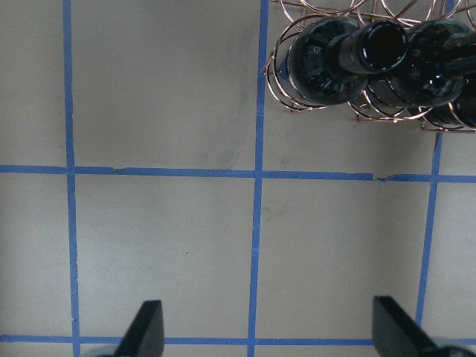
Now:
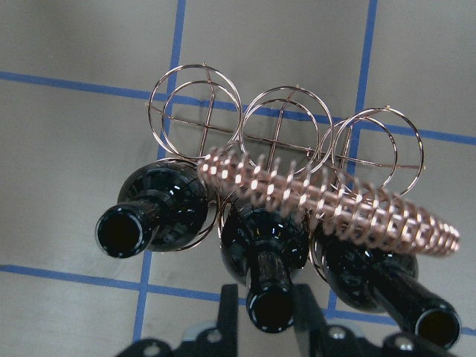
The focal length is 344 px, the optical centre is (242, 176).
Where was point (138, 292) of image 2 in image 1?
[254, 180]
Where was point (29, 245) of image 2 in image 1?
[143, 147]
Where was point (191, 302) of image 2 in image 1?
[304, 183]
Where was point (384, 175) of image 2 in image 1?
out of view
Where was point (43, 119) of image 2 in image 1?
[141, 18]
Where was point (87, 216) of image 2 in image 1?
[197, 111]
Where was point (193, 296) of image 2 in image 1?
[306, 177]
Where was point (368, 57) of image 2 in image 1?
out of view
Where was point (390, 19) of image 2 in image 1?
out of view
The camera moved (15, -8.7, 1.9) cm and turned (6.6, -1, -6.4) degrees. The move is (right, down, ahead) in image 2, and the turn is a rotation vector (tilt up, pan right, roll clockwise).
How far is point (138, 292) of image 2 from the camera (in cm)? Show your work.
In image 1: (254, 180)
Lens distortion: small
With the camera's turn undone = (254, 180) rotated by (-6.6, 1, 6.4) degrees = (257, 221)
Shift in x = 257 − 138 = 119 px
Pixels from centre = 257 − 242 = 15 px
Depth = (focal length × move right − pixels from centre × move ahead) ÷ shift = (344 × 15 − 15 × 1.9) ÷ 119 = (5160 − 28.5) ÷ 119 = 5131.5 ÷ 119 = 43.1 cm
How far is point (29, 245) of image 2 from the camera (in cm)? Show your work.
In image 1: (143, 147)
Lens distortion: small
With the camera's turn undone = (143, 147) rotated by (-6.6, 1, 6.4) degrees = (152, 176)
Shift in x = 152 − 29 = 123 px
Pixels from centre = 152 − 242 = -90 px
Depth = (focal length × move right − pixels from centre × move ahead) ÷ shift = (344 × 15 − (-90) × 1.9) ÷ 123 = (5160 − (-171)) ÷ 123 = 5331 ÷ 123 = 43.3 cm
